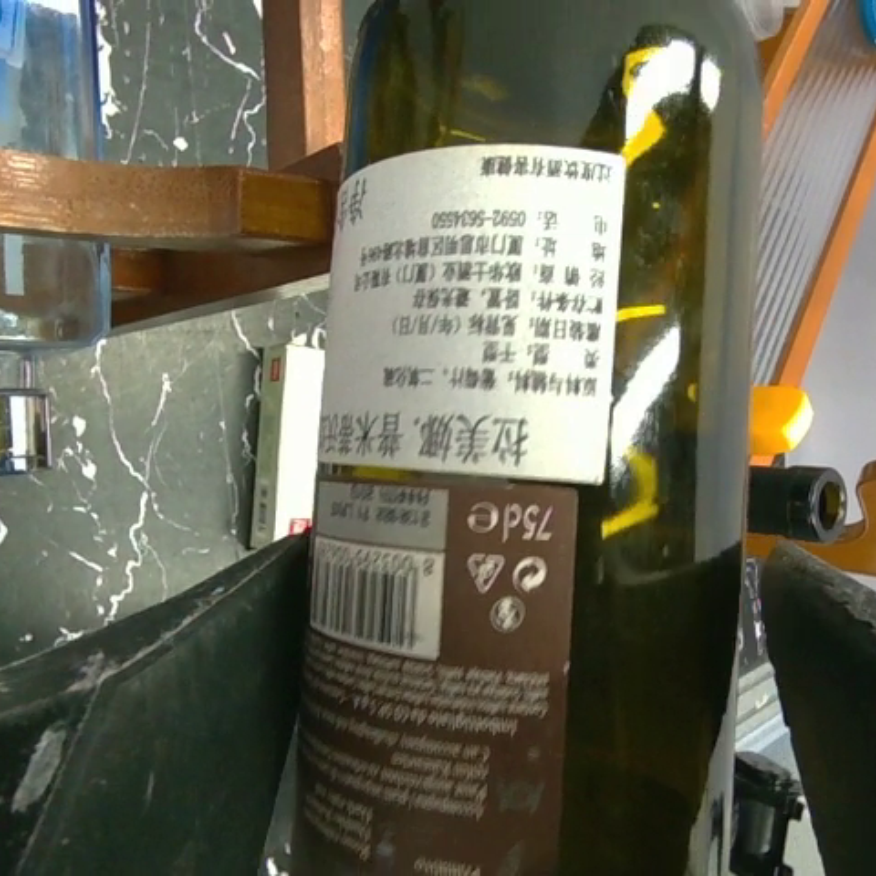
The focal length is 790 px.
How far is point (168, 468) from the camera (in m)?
0.408
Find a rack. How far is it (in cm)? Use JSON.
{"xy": [218, 232], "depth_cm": 17.0}
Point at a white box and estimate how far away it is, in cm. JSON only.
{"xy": [292, 360], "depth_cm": 41.7}
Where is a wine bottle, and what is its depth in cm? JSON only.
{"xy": [517, 712], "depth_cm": 9.7}
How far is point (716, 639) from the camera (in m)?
0.109
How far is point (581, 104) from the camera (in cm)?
10.3
